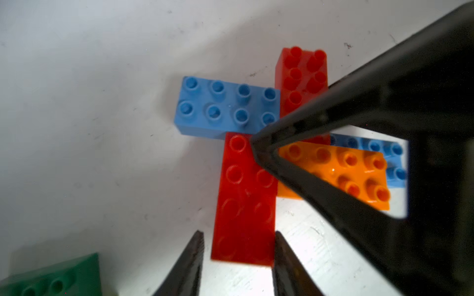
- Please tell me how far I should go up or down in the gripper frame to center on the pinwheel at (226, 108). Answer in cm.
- Up: 5.9 cm.
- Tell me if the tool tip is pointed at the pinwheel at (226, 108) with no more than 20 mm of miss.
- No.
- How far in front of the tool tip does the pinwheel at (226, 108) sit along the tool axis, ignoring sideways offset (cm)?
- 4.3 cm.
